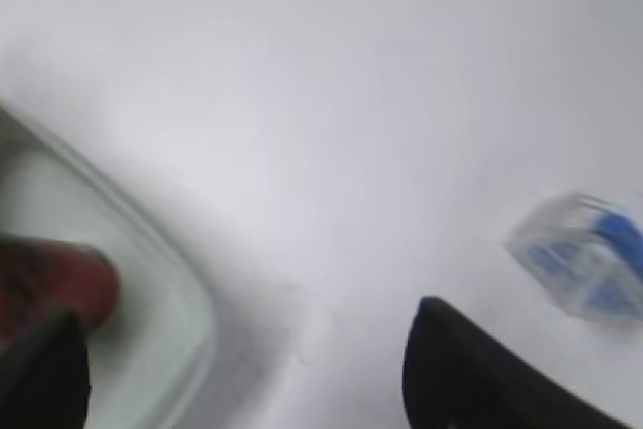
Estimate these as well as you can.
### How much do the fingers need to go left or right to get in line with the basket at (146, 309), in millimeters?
62 millimeters left.

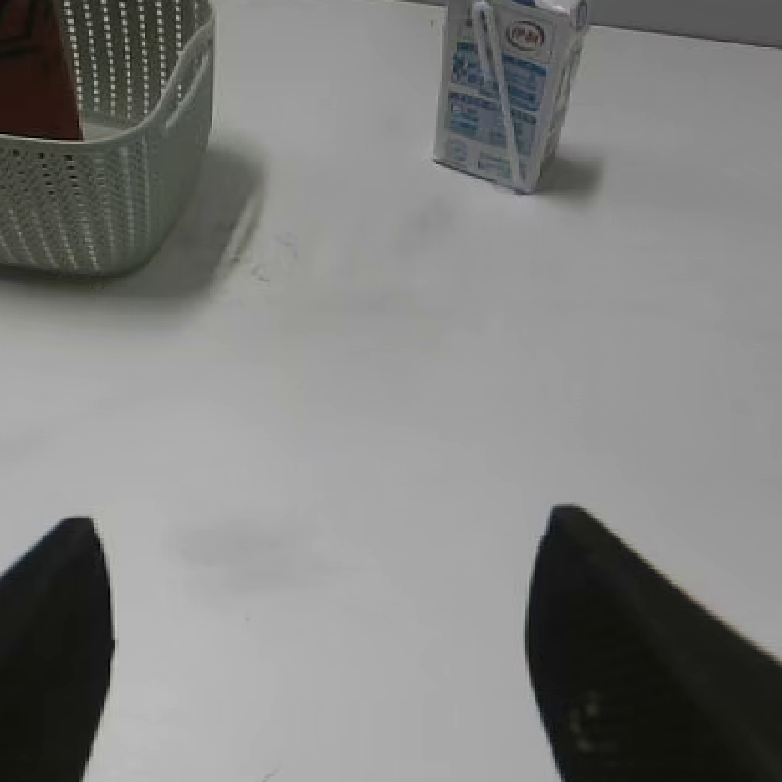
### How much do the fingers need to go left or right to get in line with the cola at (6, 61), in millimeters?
135 millimeters left.

